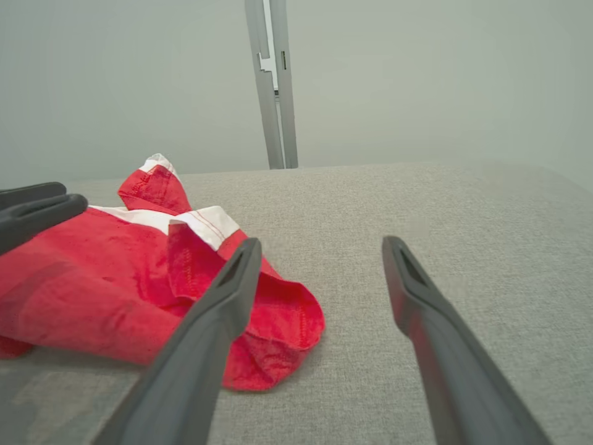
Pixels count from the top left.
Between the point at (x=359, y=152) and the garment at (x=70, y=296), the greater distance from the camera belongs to the point at (x=359, y=152).
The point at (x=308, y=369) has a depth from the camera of 7.6 inches.
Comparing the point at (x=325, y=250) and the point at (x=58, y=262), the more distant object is the point at (x=325, y=250).
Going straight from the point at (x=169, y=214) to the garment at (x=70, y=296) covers 4.4 inches.
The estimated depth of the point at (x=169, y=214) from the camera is 11.3 inches.
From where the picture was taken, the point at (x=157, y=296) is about 8.6 inches away.
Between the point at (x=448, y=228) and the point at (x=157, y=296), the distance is 10.5 inches.
